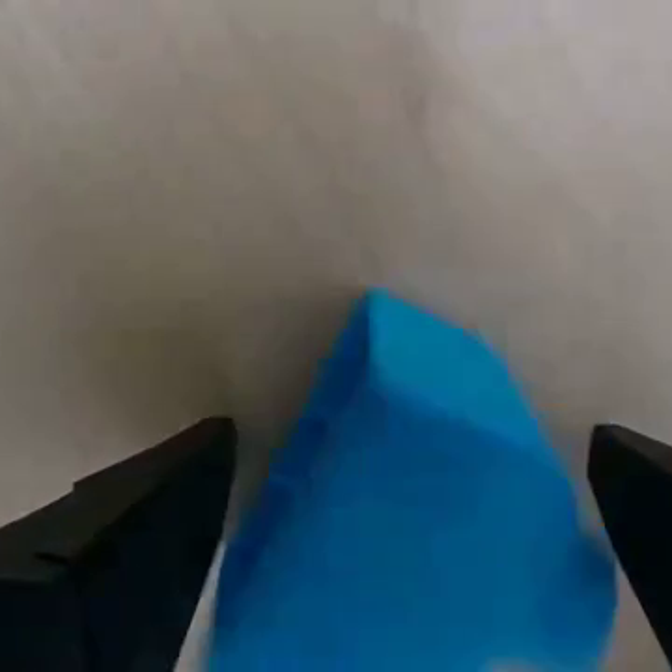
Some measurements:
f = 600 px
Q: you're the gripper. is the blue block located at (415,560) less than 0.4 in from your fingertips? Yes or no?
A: No.
